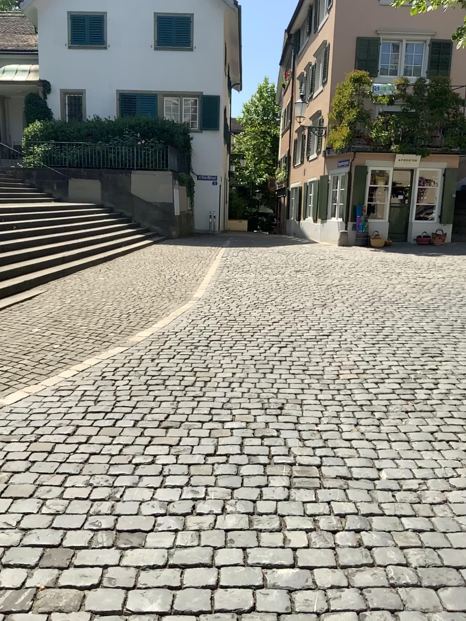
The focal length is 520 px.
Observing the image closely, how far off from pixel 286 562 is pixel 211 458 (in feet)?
3.29

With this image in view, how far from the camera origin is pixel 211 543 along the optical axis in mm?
2424

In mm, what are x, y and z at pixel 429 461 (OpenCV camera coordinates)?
(1201, 935, 3180)

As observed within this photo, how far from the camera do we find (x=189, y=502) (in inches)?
109

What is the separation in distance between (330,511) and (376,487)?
14.9 inches

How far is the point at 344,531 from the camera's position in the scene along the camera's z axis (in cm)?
251

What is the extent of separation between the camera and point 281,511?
2.66 metres

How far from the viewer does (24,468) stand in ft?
10.2

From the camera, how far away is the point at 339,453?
10.7ft

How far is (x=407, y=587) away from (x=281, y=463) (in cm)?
111

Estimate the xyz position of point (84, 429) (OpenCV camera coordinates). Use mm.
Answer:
(-1019, 825, 3539)

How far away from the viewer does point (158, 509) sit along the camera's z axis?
2686 millimetres

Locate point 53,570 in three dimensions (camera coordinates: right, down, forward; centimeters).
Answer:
(-78, 113, 224)

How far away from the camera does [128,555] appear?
2.34m

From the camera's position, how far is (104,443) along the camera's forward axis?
3.35 metres
